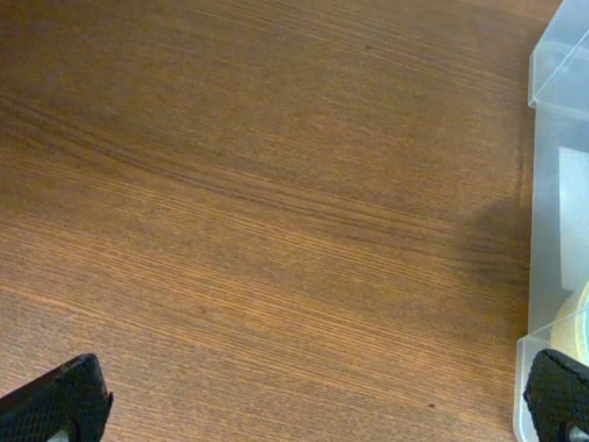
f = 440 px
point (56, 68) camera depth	369 mm.
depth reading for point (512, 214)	337 mm.
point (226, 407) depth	279 mm.
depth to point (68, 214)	322 mm.
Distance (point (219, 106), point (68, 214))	138 mm.
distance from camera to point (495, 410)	284 mm.
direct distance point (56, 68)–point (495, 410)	419 mm.
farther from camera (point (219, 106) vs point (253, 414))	Point (219, 106).
